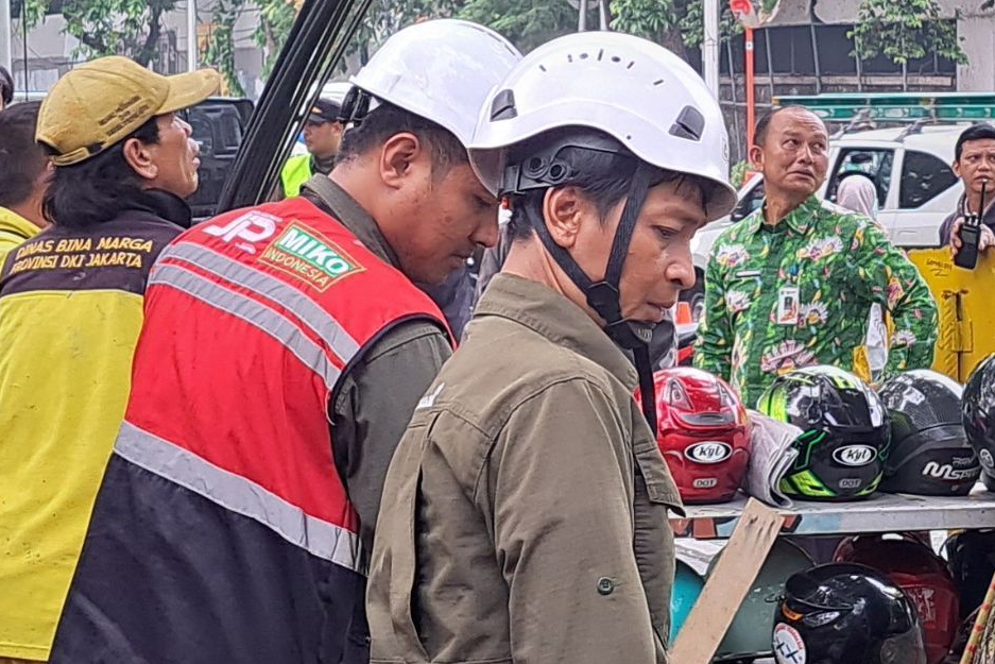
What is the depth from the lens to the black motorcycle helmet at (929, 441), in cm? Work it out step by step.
Edge pixels: (929, 370), (929, 496)
True span across the line of sight ≈ 31.5 cm
Span in the image = 496 - 370 = 126 px
Focal length ≈ 2170 px
Distance from the camera = focal length × true span / span in the image = 2170 × 31.5 / 126 = 542.5 cm
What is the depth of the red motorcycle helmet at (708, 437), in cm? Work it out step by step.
Edge pixels: (689, 367), (696, 506)
True span across the line of sight ≈ 33.5 cm
Span in the image = √((696 - 689)² + (506 - 367)²) = 139 px
Distance from the camera = focal length × true span / span in the image = 2170 × 33.5 / 139 = 523.0 cm
